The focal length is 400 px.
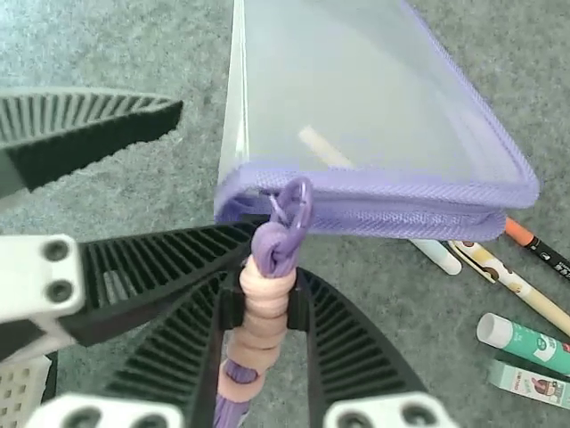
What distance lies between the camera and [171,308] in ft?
0.35

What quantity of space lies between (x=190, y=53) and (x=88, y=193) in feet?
0.41

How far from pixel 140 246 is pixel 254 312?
45mm

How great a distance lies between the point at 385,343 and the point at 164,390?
0.05 metres

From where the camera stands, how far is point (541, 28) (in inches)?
11.71

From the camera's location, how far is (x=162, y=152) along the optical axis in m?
0.29

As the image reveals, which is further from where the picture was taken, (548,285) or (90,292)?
(548,285)

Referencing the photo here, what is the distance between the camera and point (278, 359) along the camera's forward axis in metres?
0.28

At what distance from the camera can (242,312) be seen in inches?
4.83

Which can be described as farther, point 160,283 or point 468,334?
point 468,334

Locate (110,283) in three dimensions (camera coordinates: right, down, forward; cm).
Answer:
(-5.1, 2.3, 12.4)

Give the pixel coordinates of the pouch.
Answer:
(356, 115)

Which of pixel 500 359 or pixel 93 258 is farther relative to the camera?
pixel 500 359

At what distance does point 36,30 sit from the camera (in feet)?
0.98

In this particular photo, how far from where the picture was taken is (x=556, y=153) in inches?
11.45

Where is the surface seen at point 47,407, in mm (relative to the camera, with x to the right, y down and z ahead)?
(-41, 35, 72)

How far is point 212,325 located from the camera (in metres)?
0.10
